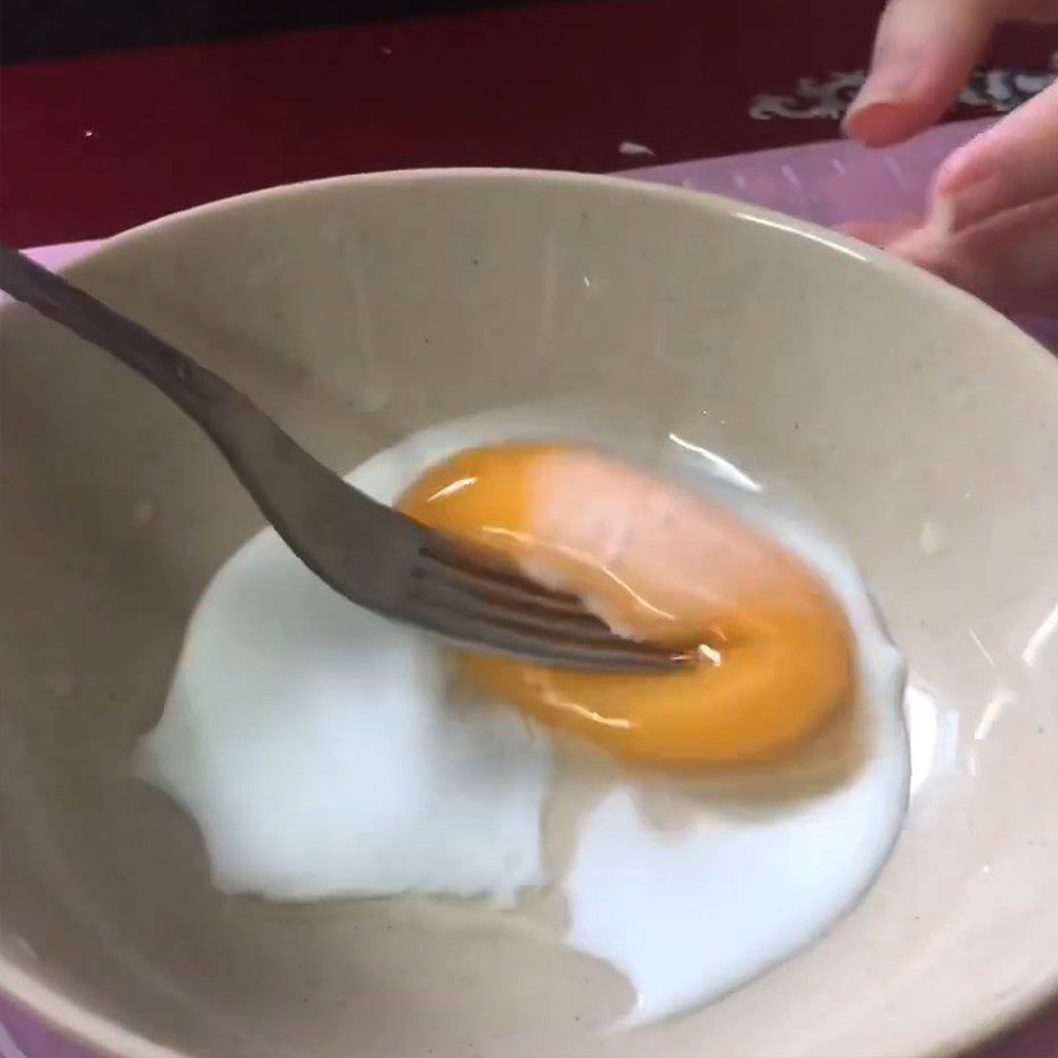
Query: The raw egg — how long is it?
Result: roughly 52 millimetres
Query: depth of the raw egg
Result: roughly 230 millimetres
